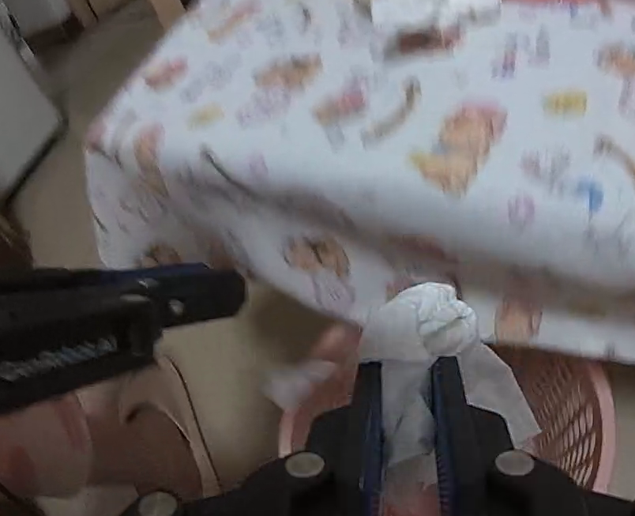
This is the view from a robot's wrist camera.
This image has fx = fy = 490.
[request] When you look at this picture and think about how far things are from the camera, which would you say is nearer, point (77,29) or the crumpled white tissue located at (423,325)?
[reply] crumpled white tissue located at (423,325)
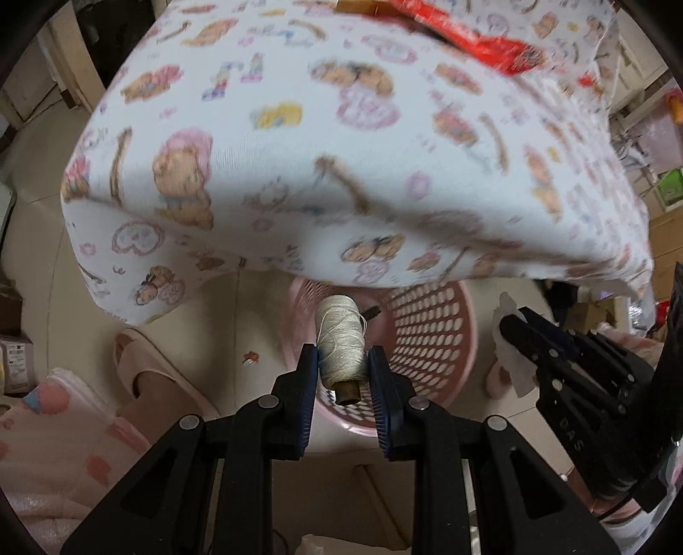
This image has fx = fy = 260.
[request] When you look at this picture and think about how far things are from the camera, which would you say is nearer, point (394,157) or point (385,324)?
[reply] point (394,157)
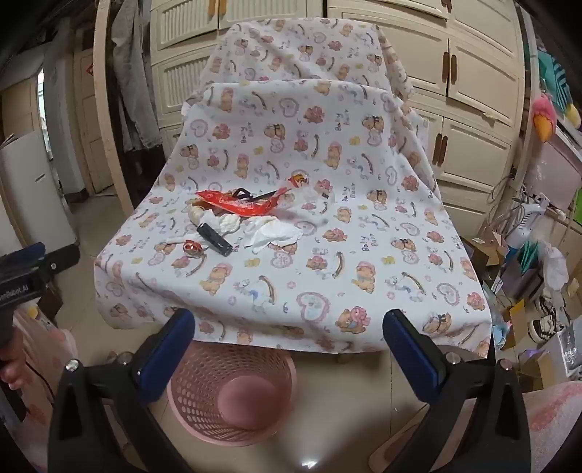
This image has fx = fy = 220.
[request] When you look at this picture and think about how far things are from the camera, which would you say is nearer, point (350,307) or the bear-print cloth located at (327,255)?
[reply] point (350,307)
